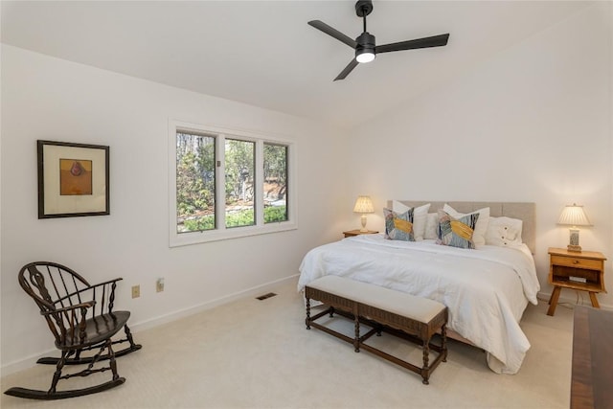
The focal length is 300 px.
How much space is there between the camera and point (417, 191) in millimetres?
4711

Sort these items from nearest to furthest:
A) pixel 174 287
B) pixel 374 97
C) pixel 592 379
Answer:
pixel 592 379 < pixel 174 287 < pixel 374 97

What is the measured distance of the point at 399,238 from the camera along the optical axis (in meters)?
3.88

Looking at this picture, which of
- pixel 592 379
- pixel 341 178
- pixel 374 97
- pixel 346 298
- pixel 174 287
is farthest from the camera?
pixel 341 178

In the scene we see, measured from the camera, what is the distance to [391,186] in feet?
16.4

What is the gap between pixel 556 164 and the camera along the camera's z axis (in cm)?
361

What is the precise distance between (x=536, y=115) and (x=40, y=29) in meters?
4.96

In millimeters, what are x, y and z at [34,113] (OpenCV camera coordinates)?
(-2090, -698, 2324)

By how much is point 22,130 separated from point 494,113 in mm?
4959

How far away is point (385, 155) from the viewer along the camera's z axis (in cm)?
504

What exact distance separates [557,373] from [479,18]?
3255 millimetres

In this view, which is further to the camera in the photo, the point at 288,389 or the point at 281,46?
the point at 281,46

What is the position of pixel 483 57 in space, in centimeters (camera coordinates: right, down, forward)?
(229, -190, 394)

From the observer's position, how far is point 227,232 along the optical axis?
12.0ft

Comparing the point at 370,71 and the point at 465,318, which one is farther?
the point at 370,71

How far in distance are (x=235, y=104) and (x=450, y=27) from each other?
8.17ft

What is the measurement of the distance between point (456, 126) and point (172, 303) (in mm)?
4281

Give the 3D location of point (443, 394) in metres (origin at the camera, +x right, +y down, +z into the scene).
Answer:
(0.91, 1.26, 2.02)

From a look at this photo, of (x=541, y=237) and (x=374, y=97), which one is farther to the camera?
(x=374, y=97)

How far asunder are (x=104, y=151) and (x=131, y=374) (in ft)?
6.01

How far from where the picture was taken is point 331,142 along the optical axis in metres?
5.11

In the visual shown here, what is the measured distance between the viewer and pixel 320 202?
492 cm

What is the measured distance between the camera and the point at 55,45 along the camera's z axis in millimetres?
2305
